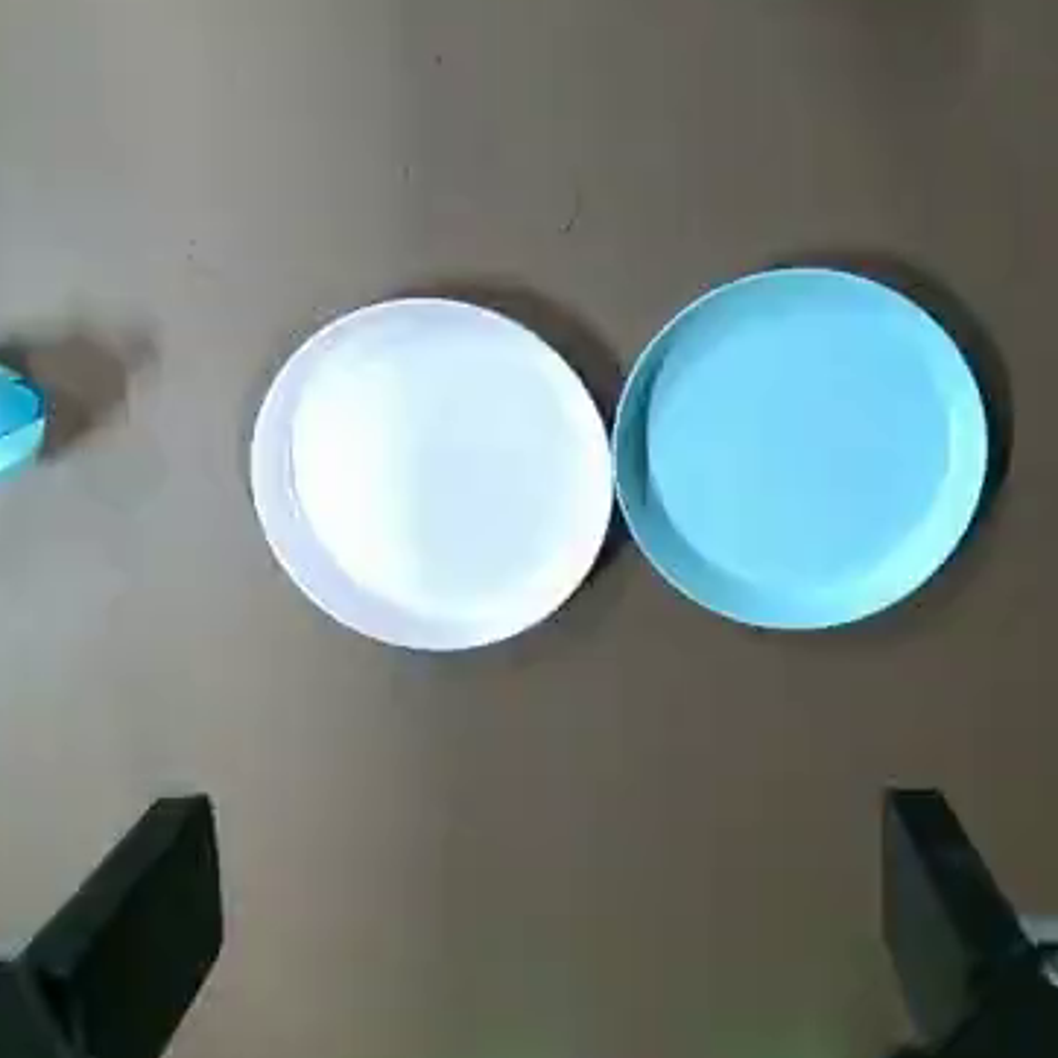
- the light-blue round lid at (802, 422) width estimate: 18.4 cm.
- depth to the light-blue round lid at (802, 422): 56.9 cm.
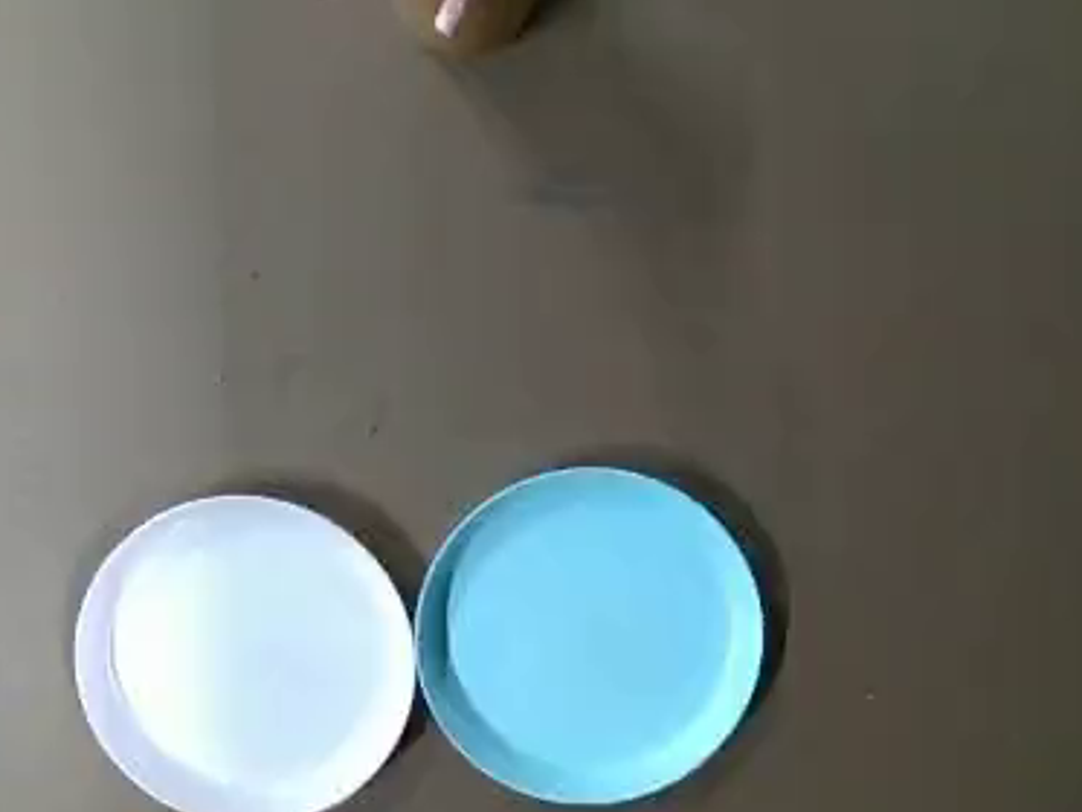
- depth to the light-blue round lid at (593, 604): 60.5 cm.
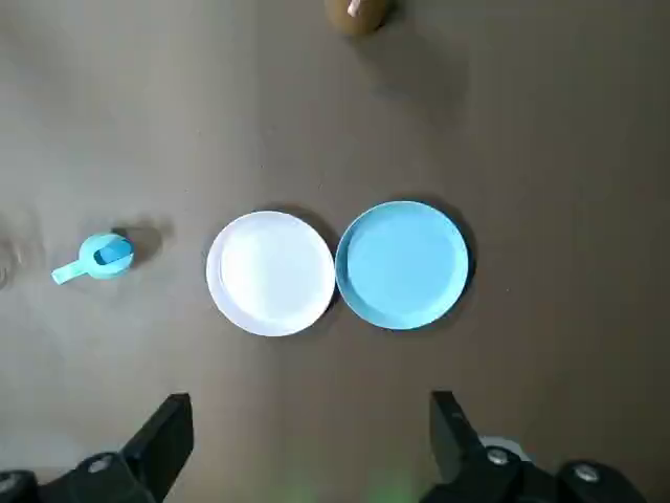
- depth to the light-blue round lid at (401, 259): 57.4 cm.
